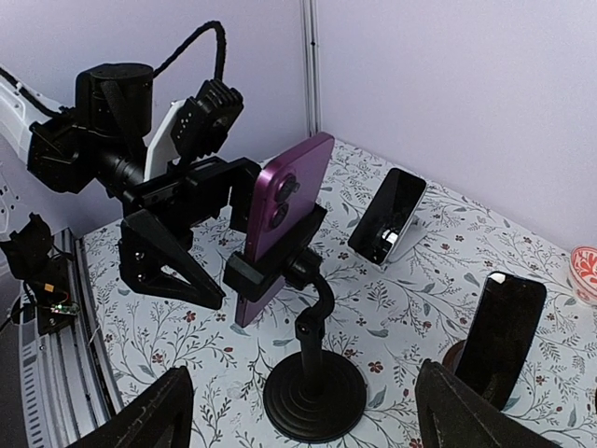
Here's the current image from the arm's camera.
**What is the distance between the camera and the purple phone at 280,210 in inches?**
6.7 inches.

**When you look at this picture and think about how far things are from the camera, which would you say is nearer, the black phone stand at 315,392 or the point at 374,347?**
The black phone stand at 315,392.

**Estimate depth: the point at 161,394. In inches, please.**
3.0 inches.

